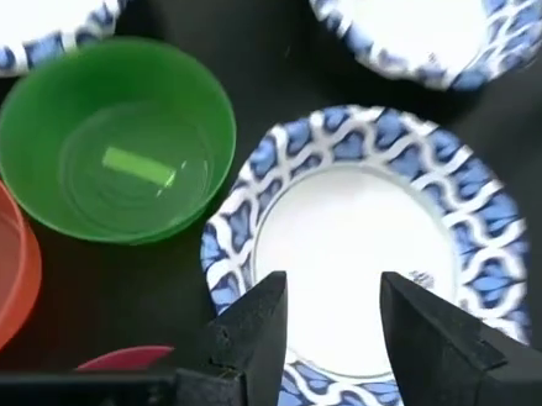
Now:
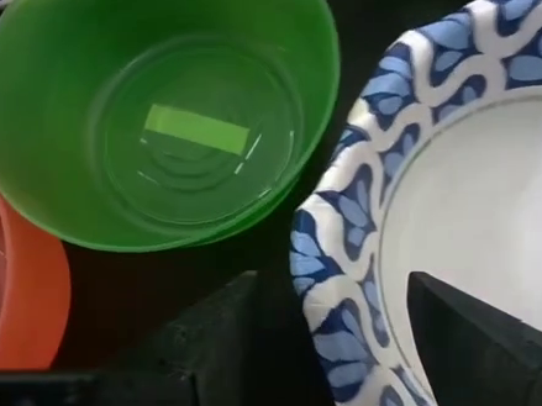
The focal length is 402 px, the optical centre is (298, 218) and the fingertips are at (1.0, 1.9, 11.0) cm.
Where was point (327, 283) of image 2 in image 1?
[221, 262]
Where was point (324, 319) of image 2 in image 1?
[217, 281]
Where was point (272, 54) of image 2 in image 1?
[193, 122]
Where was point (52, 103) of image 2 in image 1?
[39, 139]
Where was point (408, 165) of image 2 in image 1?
[274, 202]
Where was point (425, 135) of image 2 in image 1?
[285, 185]
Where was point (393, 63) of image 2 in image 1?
[266, 144]
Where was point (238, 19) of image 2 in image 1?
[173, 98]
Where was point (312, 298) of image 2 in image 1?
[212, 270]
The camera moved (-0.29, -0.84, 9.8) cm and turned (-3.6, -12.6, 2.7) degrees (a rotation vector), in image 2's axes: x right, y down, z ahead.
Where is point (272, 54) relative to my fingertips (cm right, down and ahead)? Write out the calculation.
Match in image 1: (193, 122)
Lens distortion: small
Corrected for the turn = (193, 122) rotated by (3.6, 12.6, -2.7) degrees = (278, 101)
Disparity in y = 101 - 54 = 47 px
Pixels from centre = 101 - 218 = -117 px
Depth = (focal length × move down - pixels from centre × move ahead) / disparity = (402 × (-0.84) - (-117) × 9.8) / 47 = (-337.68 - (-1146.6)) / 47 = 808.92 / 47 = 17.2 cm
Right of the camera = (x - centre x) × depth / focal length = (272 - 298) × 17.2 / 402 = -1.1 cm
Down from the camera = (y - centre y) × depth / focal length = (54 - 218) × 17.2 / 402 = -7.0 cm
Offset = (right, down, depth) - fingertips = (-1.1, -7.0, 17.2) - (1.0, 1.9, 11.0) = (-2.1, -8.9, 6.2) cm
Between the fingers? no
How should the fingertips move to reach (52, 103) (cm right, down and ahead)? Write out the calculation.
Match in image 1: (39, 139)
Lens distortion: small
Corrected for the turn = (39, 139) rotated by (3.6, 12.6, -2.7) degrees = (144, 131)
Disparity in x = 144 - 52 = 92 px
Pixels from centre = 144 - 298 = -154 px
Depth = (focal length × move right - pixels from centre × move ahead) / disparity = (402 × (-0.29) - (-154) × 9.8) / 92 = (-116.58 - (-1509.2)) / 92 = 1392.62 / 92 = 15.1 cm
Right of the camera ≈ -9.4 cm
Down from the camera ≈ -4.4 cm
Offset = (right, down, depth) - fingertips = (-9.4, -4.4, 15.1) - (1.0, 1.9, 11.0) = (-10.4, -6.3, 4.1) cm
Between the fingers? no
